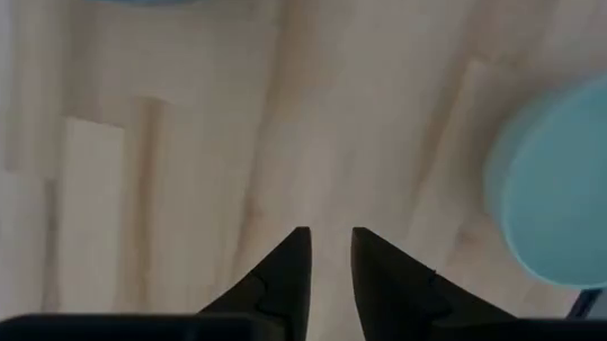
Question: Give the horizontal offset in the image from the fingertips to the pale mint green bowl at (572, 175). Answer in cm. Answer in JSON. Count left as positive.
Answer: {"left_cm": -20.8}

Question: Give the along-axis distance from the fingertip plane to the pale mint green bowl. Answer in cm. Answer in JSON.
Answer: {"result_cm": 18.2}

